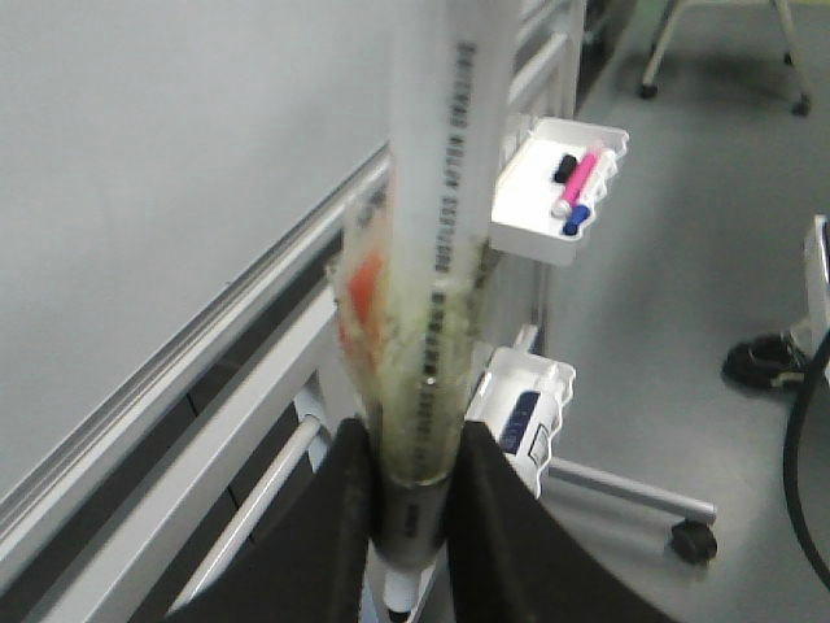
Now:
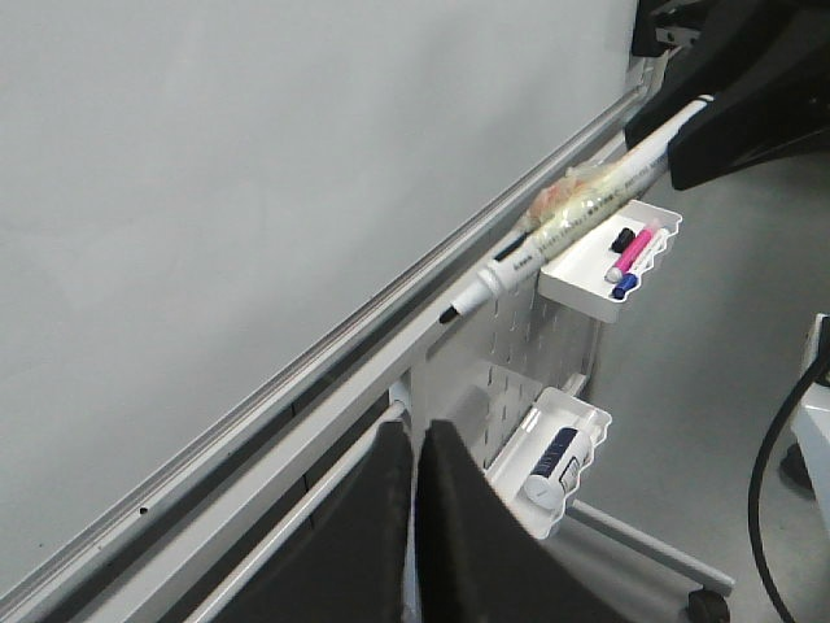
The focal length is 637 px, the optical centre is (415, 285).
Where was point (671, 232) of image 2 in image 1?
[618, 153]
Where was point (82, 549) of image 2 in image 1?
out of view
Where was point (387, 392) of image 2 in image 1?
[293, 404]
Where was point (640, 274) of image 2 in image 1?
[592, 204]
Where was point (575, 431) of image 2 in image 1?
[537, 394]
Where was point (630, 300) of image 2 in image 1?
[585, 235]
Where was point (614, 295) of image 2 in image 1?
[565, 232]
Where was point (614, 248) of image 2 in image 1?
[556, 179]
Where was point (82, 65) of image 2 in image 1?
out of view
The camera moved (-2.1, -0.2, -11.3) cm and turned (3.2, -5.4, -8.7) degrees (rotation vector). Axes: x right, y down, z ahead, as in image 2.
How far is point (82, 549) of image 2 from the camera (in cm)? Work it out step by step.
Match in image 1: out of view, so can't triangulate
Depth by eye ≈ 25.4 cm
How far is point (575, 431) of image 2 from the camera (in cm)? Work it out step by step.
Match in image 1: (537, 394)
Lens distortion: small
With the camera's turn undone = (537, 394) rotated by (-3.2, 5.4, 8.7) degrees = (581, 456)
Parallax in y = 456 − 431 = 25 px
Pixels from centre = 456 − 285 = 171 px
Depth = (focal length × move down − pixels from centre × move ahead) / parallax = (637 × (-0.2) − 171 × (-11.3)) / 25 = (-127.4 − (-1932.3)) / 25 = 1804.9 / 25 = 72.2 cm
